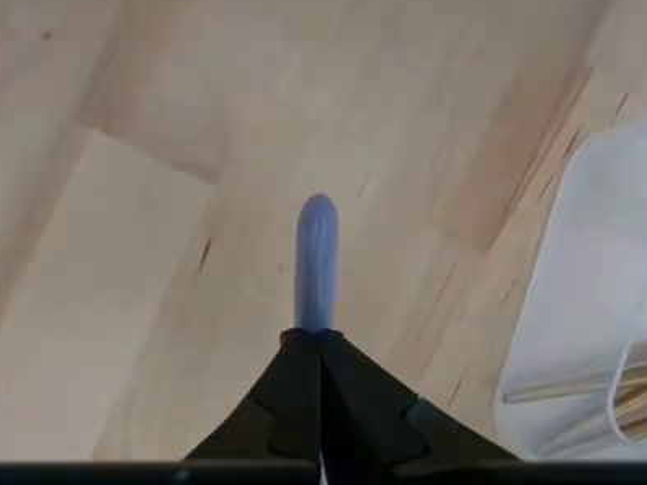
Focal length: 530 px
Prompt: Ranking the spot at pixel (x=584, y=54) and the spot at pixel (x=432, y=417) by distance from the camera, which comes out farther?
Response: The spot at pixel (x=584, y=54)

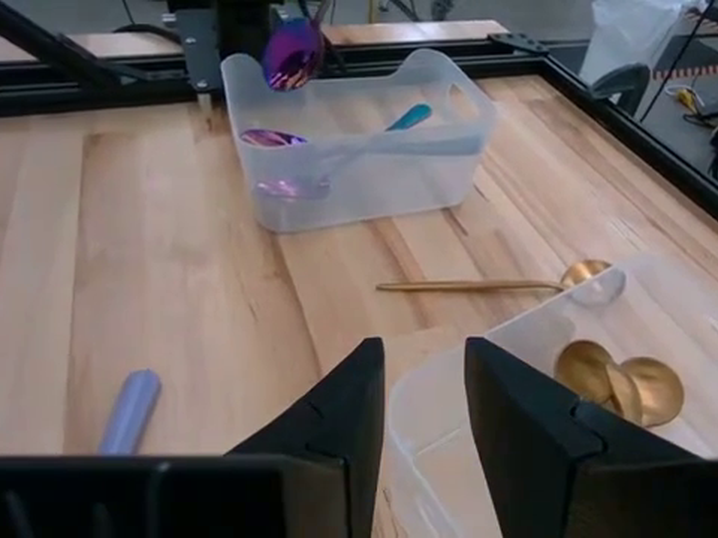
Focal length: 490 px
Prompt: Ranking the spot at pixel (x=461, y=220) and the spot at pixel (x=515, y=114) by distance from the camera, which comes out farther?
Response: The spot at pixel (x=515, y=114)

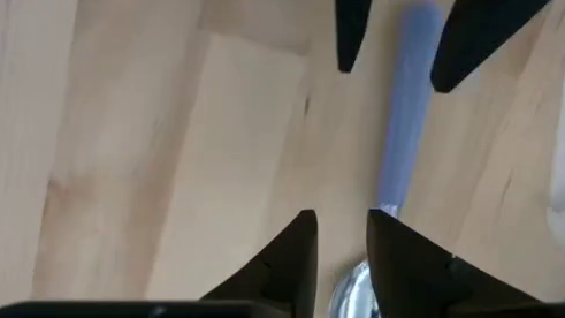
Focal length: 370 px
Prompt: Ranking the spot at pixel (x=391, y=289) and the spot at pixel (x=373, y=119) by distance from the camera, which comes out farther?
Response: The spot at pixel (x=373, y=119)

